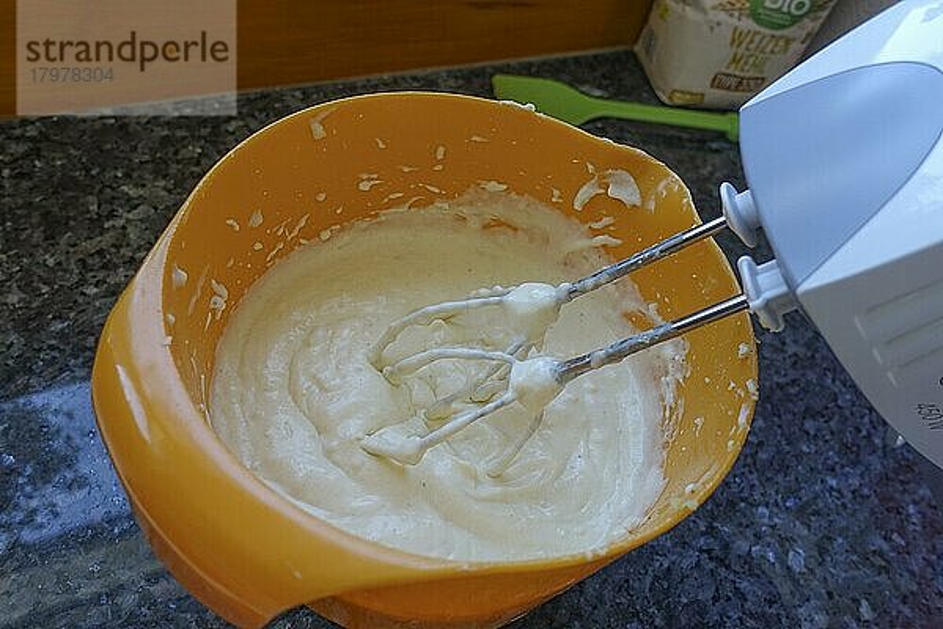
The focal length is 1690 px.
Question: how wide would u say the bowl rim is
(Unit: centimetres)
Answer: 25.2

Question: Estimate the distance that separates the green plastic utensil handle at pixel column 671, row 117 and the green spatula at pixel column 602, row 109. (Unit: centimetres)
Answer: 4.2

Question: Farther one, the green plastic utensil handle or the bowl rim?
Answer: green plastic utensil handle

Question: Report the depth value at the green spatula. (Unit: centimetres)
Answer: 95.7

